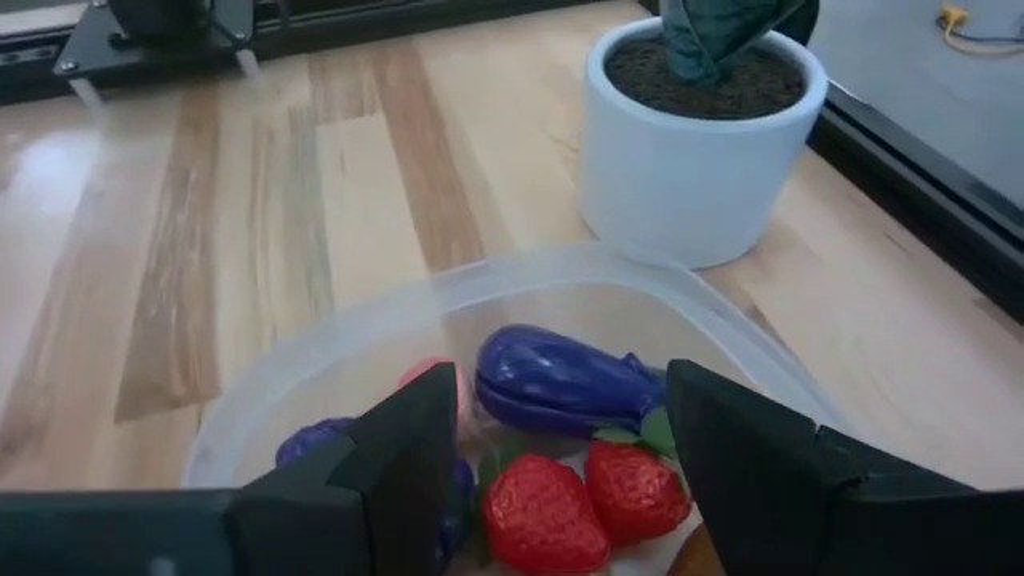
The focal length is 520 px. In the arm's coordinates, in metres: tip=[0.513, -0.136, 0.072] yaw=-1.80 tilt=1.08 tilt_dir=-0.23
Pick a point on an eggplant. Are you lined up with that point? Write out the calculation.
Eggplant: at (564, 381)
Where the gripper would land if lowered vertically: (554, 467)
Gap right in the picture ≈ 0.004 m
Gap up in the picture ≈ 0.027 m
Picture right, in the arm's axes = (cos(yaw), sin(yaw)) = (cos(-1.80), sin(-1.80)) = (-0.227, -0.974)
Picture up, in the arm's axes = (-sin(yaw), cos(yaw)) = (0.974, -0.227)
Move = gap right × picture right + gap up × picture up = 0.004 × (-0.227, -0.974) + 0.027 × (0.974, -0.227) = (0.025, -0.010) m
Target = tip + move = (0.513, -0.136) + (0.025, -0.010) = (0.538, -0.146) m
Distance to move = √(0.025² + (-0.010)²) = 0.027 m
Lined up (within 0.02 m)? 0.027 ≥ 0.02, so no
